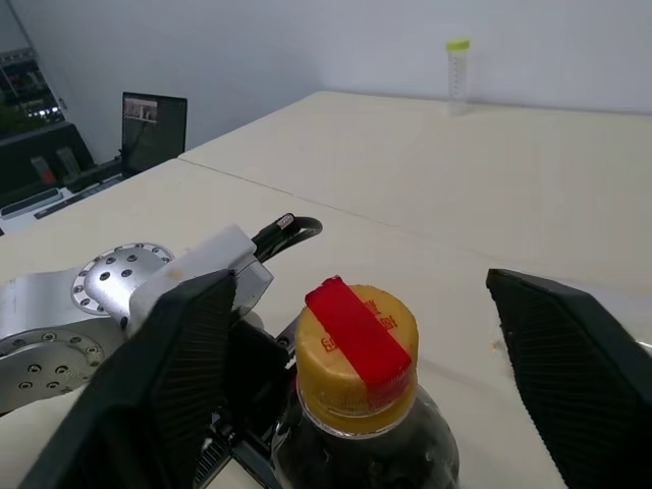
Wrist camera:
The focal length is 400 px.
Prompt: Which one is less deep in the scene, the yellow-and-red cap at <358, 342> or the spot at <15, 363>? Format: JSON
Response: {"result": "yellow-and-red cap at <358, 342>"}

